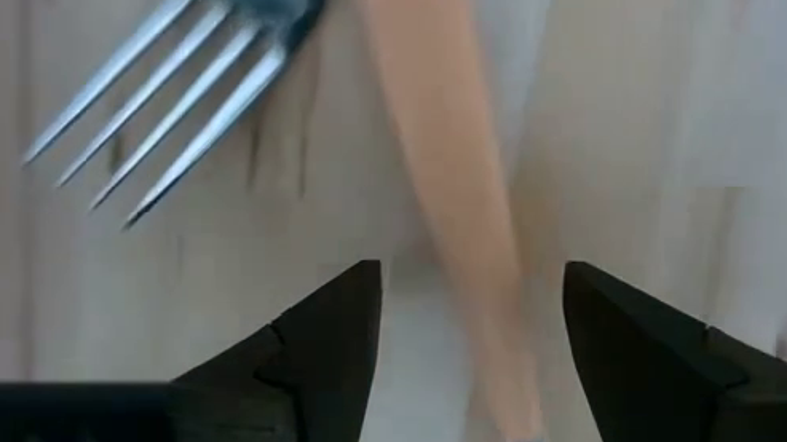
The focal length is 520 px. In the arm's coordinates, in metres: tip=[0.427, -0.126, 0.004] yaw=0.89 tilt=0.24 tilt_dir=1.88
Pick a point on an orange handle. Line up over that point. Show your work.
Orange handle: pixel (442, 161)
Spot straight below the gripper: (460, 270)
Error right in the image ≈ -0.005 m
Error up in the image ≈ 0.025 m
Image right, in the arm's axes = (cos(yaw), sin(yaw)) = (cos(0.89), sin(0.89)) = (0.629, 0.777)
Image up, in the arm's axes = (-sin(yaw), cos(yaw)) = (-0.777, 0.629)
Move = error right × image right + error up × image up = -0.005 × (0.629, 0.777) + 0.025 × (-0.777, 0.629) = (-0.023, 0.012) m
Target = tip + move = (0.427, -0.126) + (-0.023, 0.012) = (0.404, -0.114) m
Distance to move = √((-0.023)² + 0.012²) = 0.026 m
Lined up to begin with (within 0.02 m)? 0.026 ≥ 0.02, so no
